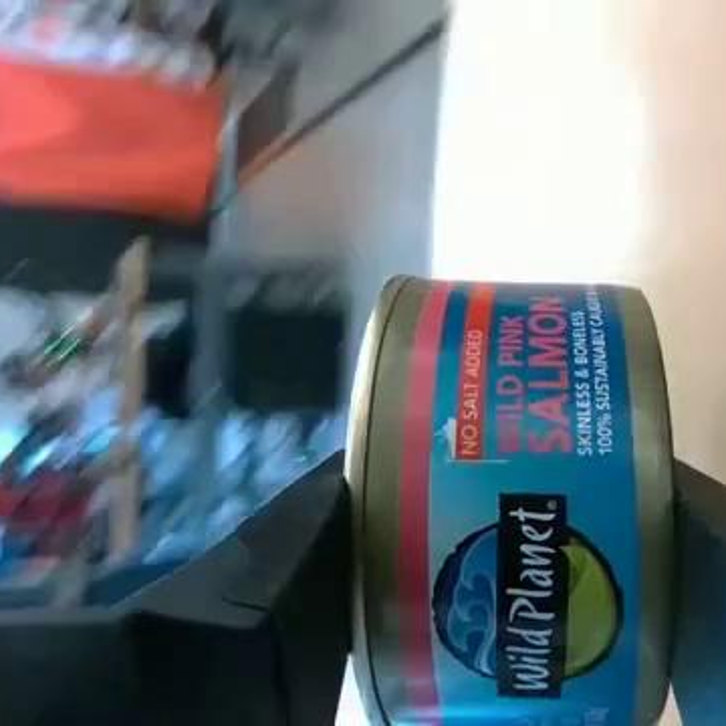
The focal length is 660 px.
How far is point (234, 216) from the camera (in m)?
4.13
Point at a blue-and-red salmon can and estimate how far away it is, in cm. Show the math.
Position in the image: (509, 454)
Opposite edges: (355, 502), (670, 502)
Size in the image = 670 − 355 = 315 px
Real size ≈ 4.1 cm
Distance = focal length × real size ÷ size in the image = 660 × 4.1 ÷ 315 = 8.6 cm
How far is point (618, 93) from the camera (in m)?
0.19
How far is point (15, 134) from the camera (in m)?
3.43
